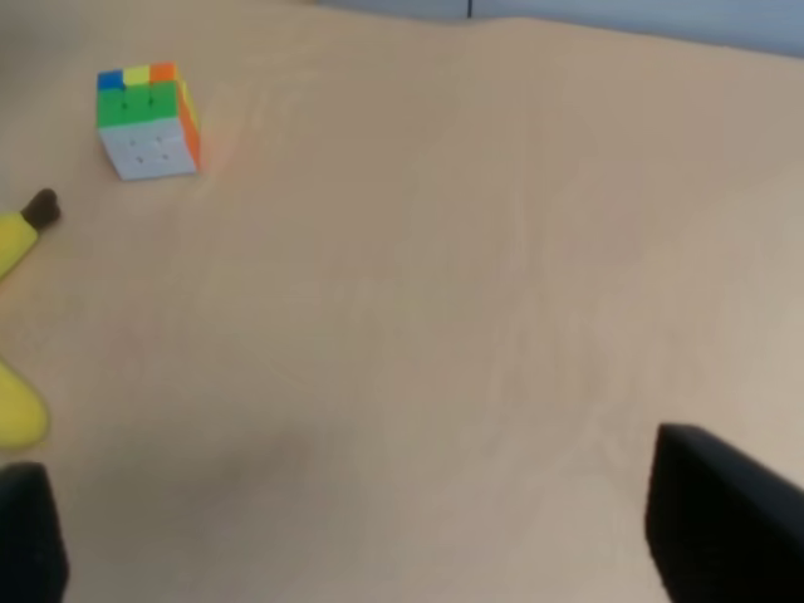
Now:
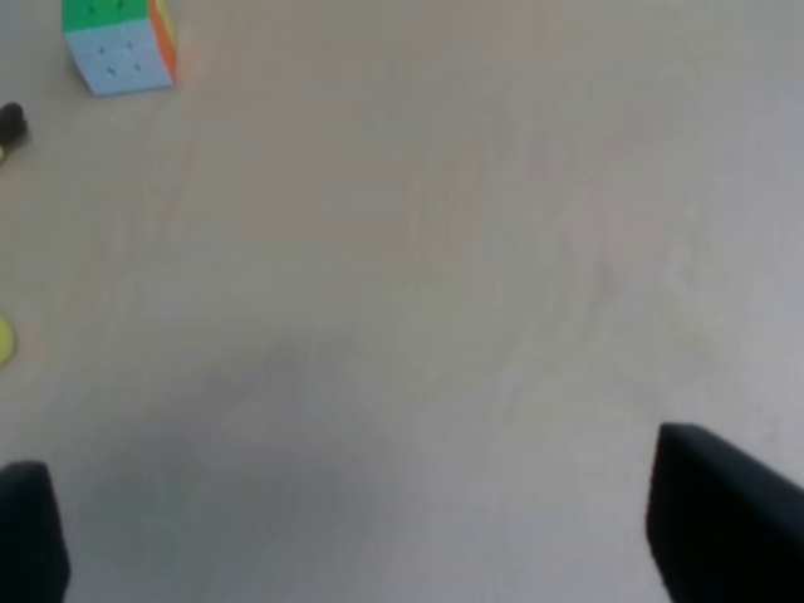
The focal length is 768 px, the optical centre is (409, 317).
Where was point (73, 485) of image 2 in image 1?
[101, 563]
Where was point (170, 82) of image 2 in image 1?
[194, 169]
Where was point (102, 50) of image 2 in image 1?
[132, 142]
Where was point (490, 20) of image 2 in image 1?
[493, 117]
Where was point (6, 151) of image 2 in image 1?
[39, 233]
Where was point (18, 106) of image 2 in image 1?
[52, 192]
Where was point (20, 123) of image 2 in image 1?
[53, 209]
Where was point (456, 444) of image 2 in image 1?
[454, 533]
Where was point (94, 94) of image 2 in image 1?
[123, 179]
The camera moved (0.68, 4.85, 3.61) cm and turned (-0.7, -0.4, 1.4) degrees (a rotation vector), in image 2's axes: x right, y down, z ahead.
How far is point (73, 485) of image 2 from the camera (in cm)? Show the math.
In image 1: (101, 563)
Lens distortion: small
Without the rotation = (101, 563) rotated by (0.7, 0.4, -1.4) degrees = (114, 559)
Parallax in y = 559 − 485 = 74 px
Pixels from centre = 559 − 317 = 242 px
Depth = (focal length × move down − pixels from centre × move ahead) / parallax = (768 × 4.85 − 242 × 3.61) / 74 = (3724.8 − 873.62) / 74 = 2851.18 / 74 = 38.5 cm
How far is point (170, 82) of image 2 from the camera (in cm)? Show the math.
In image 1: (194, 169)
Lens distortion: small
Without the rotation = (194, 169) rotated by (0.7, 0.4, -1.4) degrees = (196, 165)
Parallax in y = 165 − 82 = 83 px
Pixels from centre = 165 − 317 = -152 px
Depth = (focal length × move down − pixels from centre × move ahead) / parallax = (768 × 4.85 − (-152) × 3.61) / 83 = (3724.8 − (-548.72)) / 83 = 4273.52 / 83 = 51.5 cm
